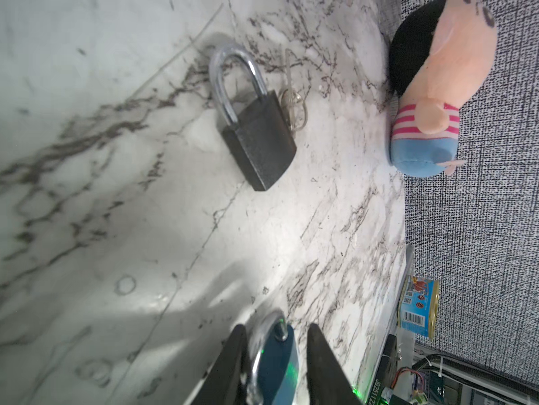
tool-frame move to the small black padlock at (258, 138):
1 centimeter to the left, 7 centimeters up and 3 centimeters forward
